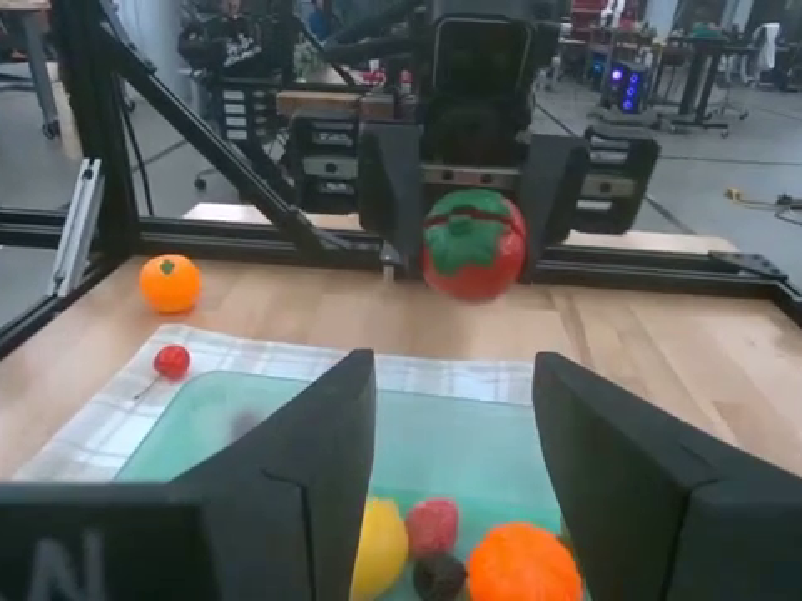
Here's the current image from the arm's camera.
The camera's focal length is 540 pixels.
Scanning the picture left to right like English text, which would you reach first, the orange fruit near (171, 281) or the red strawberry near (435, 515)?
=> The orange fruit.
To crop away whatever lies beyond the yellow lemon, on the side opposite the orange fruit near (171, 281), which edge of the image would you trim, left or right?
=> Right.
